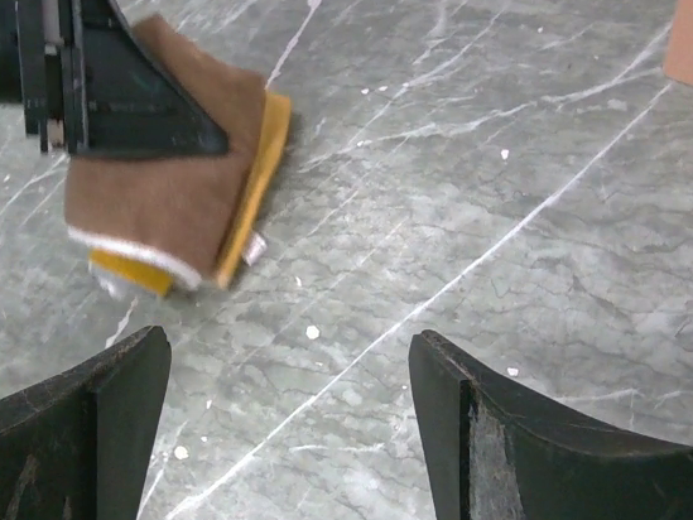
How far apart are the spot at pixel (540, 266) and the spot at pixel (24, 283) in real space, point to point? Tell me briefly. -> It's about 33.5 cm.
If I'm looking through this camera, how far away is the spot at pixel (540, 266)? Tell me briefly. -> About 25.2 cm.
Say how far the spot at pixel (306, 24) is from the spot at pixel (11, 413). Tell me briefly. -> Just about 33.2 cm.
Find the distance between the spot at pixel (583, 256) and the spot at pixel (245, 245). Tell me briefly. -> Somewhere around 17.3 cm.
distance camera the spot at pixel (24, 283)
Tell me briefly. -> Approximately 36.9 cm.
